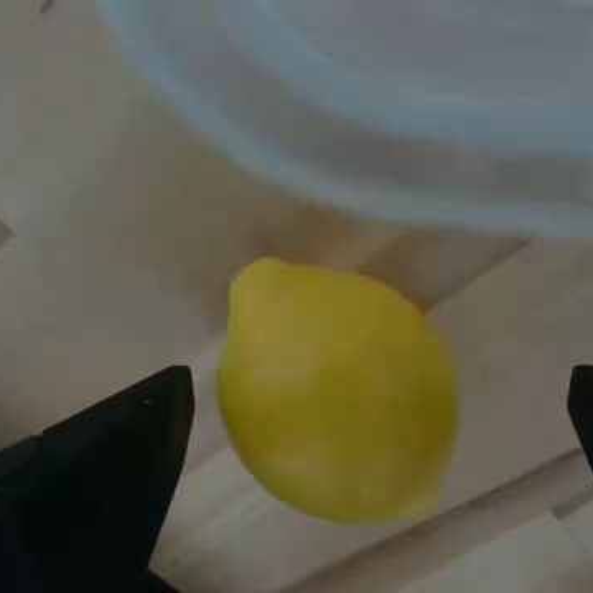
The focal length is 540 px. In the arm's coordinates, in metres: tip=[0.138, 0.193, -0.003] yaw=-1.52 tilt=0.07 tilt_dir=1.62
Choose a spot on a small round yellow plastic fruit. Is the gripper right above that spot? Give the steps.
Small round yellow plastic fruit: at (338, 392)
Where the gripper would land: (385, 394)
Offset right in the image ≈ -0.010 m
Offset up in the image ≈ 0.005 m
Image right, in the arm's axes = (cos(yaw), sin(yaw)) = (cos(-1.52), sin(-1.52)) = (0.051, -0.999)
Image up, in the arm's axes = (-sin(yaw), cos(yaw)) = (0.999, 0.051)
Move = offset right × image right + offset up × image up = -0.010 × (0.051, -0.999) + 0.005 × (0.999, 0.051) = (0.004, 0.010) m
Goal = tip + move = (0.138, 0.193) + (0.004, 0.010) = (0.142, 0.203) m
Distance to move = √(0.004² + 0.010²) = 0.011 m
Lined up (within 0.02 m)? 0.011 < 0.02, so yes
